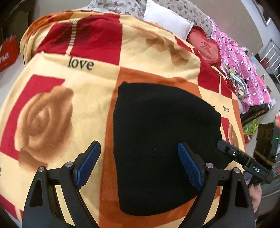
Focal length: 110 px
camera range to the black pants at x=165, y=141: 12.1 cm
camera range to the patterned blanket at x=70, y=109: 13.4 cm
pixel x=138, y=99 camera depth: 13.8 cm
